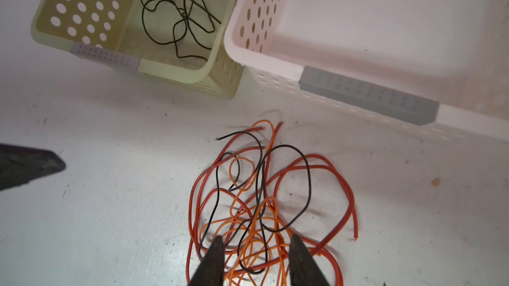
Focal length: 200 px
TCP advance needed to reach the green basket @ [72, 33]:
196 mm
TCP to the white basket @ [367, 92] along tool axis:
57 mm
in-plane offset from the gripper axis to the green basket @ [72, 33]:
206 mm left and 80 mm up
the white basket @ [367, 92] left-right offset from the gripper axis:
72 mm right
